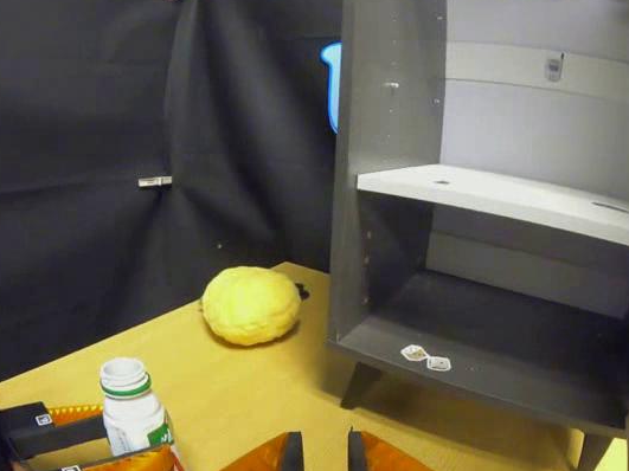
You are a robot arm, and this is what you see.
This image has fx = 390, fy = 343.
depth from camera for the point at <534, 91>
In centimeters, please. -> Its depth is about 43.8 cm.
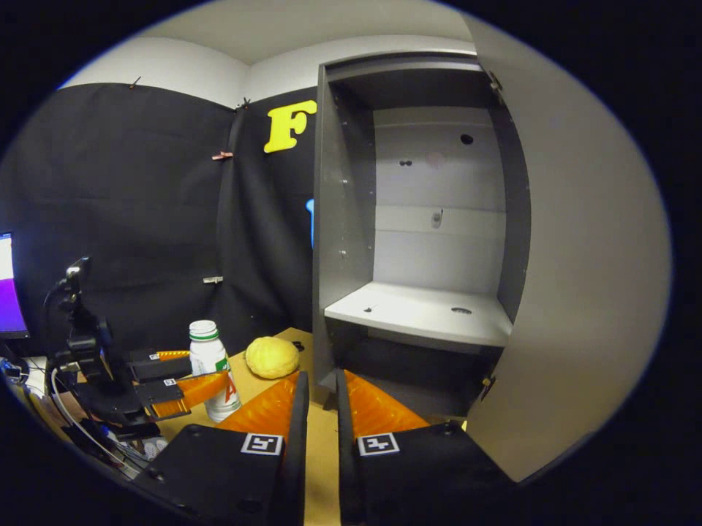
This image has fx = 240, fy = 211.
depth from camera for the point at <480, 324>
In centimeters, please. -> Its depth is about 34.3 cm.
